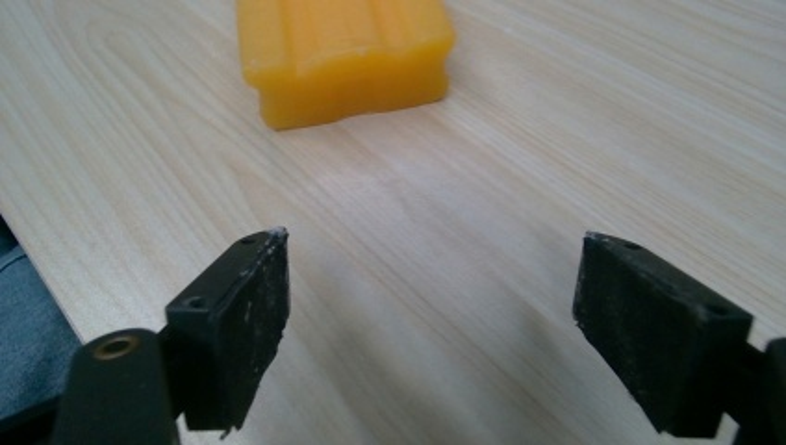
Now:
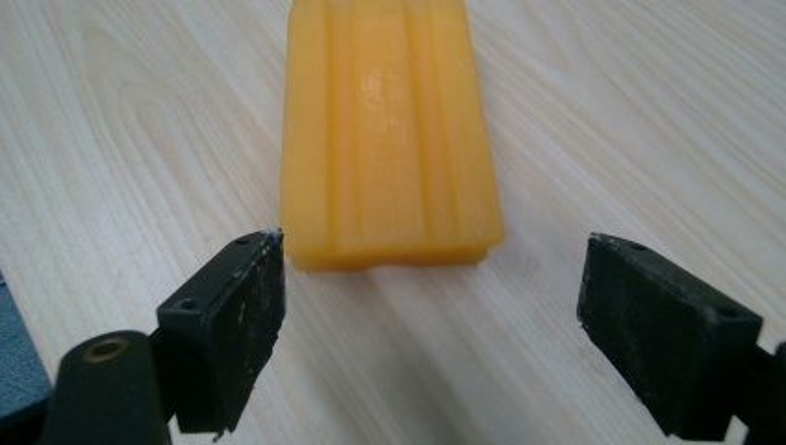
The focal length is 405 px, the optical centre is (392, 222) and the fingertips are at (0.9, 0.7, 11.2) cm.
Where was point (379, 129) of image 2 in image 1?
out of view
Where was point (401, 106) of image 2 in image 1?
out of view
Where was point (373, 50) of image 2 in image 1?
out of view
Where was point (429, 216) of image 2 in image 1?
[378, 22]
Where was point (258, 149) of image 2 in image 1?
[221, 49]
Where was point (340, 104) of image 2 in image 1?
out of view
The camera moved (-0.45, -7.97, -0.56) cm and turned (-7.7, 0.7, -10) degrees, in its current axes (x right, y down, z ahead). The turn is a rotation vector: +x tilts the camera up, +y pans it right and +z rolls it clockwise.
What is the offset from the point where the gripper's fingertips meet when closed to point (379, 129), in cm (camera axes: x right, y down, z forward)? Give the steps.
Match in image 1: out of view, so can't triangulate
Estimated depth ~ 14.0 cm
Right of the camera = (x - centre x) * depth / focal length = (379 - 392) * 14.0 / 405 = -0.4 cm
Down from the camera = (y - centre y) * depth / focal length = (129 - 222) * 14.0 / 405 = -3.2 cm
Offset = (right, down, depth) - fingertips = (-0.4, -3.2, 14.0) - (0.9, 0.7, 11.2) = (-1.3, -3.9, 2.8) cm
Between the fingers? no
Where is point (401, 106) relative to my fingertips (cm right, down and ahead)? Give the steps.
Match in image 1: out of view, so can't triangulate
Estimated depth ~ 14.3 cm
Right of the camera = (x - centre x) * depth / focal length = (401 - 392) * 14.3 / 405 = 0.3 cm
Down from the camera = (y - centre y) * depth / focal length = (106 - 222) * 14.3 / 405 = -4.1 cm
Offset = (right, down, depth) - fingertips = (0.3, -4.1, 14.3) - (0.9, 0.7, 11.2) = (-0.6, -4.8, 3.1) cm
Between the fingers? no
